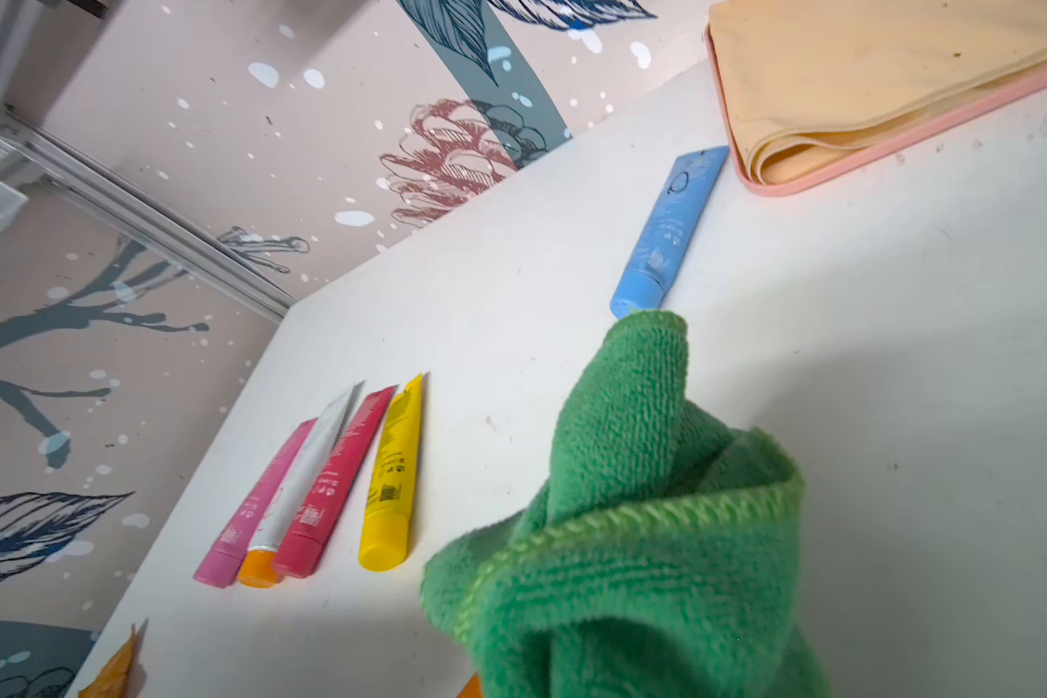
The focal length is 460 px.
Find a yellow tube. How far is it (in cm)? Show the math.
Pixel: (385, 535)
Edges: (380, 571), (403, 390)
Apparent span = sqrt((403 - 380)**2 + (571 - 390)**2) = 182 px
Actual span ~ 11.6 cm
Depth = focal length * actual span / apparent span = 460 * 11.6 / 182 = 29.3 cm
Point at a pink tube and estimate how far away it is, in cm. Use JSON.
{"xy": [220, 564], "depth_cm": 39.2}
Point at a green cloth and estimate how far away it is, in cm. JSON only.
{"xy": [618, 598], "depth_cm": 5.9}
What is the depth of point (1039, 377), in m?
0.152
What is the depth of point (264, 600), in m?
0.342
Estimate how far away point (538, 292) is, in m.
0.326
